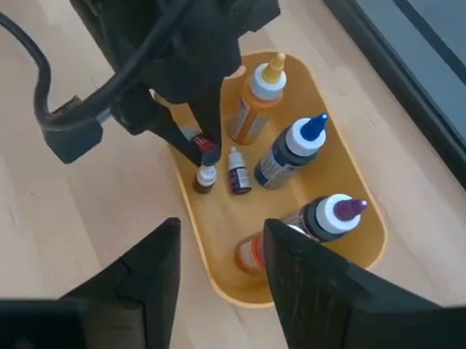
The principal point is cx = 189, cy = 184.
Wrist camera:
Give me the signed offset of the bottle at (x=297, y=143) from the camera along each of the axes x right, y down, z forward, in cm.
(8.5, -2.9, 25.3)
